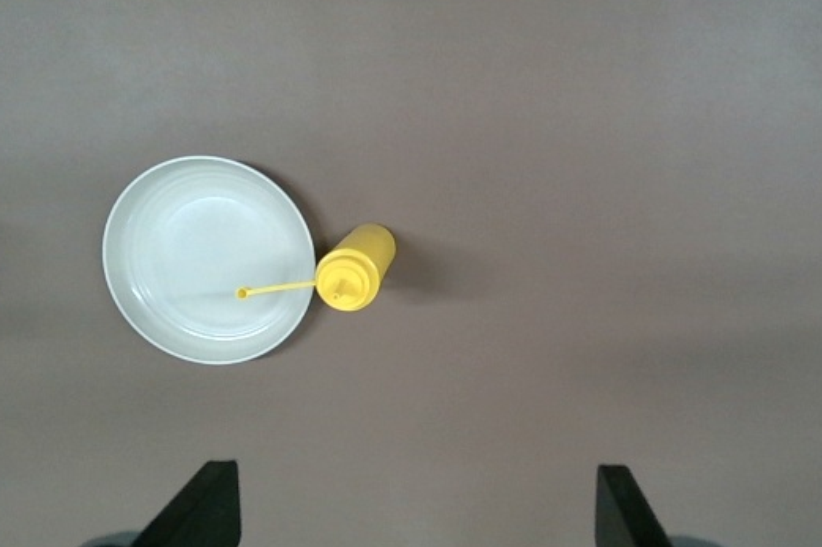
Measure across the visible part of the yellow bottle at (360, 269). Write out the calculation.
Real size ≈ 4.3 cm
Edges: (337, 246), (378, 287)
Size in pixels = √((378 - 337)² + (287 - 246)²) = 58 px
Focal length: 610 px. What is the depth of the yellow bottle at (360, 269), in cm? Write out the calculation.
Depth = focal length · real size / size in pixels = 610 · 4.3 / 58 = 45.2 cm
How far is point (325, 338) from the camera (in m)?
0.603
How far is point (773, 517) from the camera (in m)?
0.641
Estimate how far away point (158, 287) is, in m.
0.586
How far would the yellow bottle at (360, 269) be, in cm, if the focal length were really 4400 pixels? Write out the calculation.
Depth = focal length · real size / size in pixels = 4400 · 4.3 / 58 = 326.2 cm
